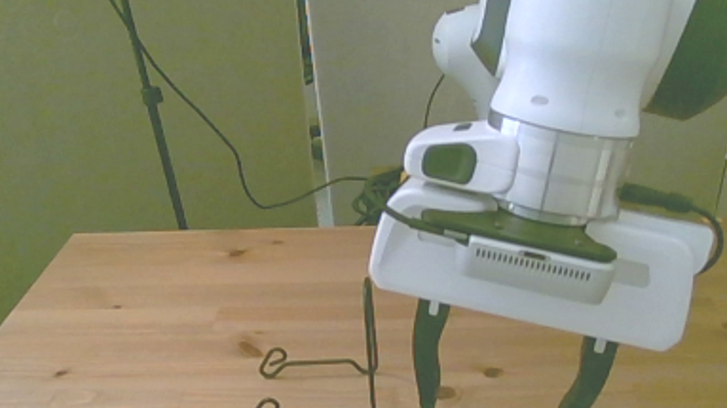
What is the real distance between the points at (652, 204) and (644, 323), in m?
0.072
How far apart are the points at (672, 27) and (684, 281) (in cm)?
15.6
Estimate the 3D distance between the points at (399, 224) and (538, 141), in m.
0.102
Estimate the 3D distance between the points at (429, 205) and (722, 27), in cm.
20.9
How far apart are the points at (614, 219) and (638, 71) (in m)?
0.088
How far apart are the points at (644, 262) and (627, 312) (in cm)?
3.2
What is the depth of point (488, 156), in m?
0.413
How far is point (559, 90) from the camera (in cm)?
38.9
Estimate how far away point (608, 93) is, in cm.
38.9
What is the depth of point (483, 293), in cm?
46.1
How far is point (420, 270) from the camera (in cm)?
46.5
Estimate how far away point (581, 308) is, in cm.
45.1
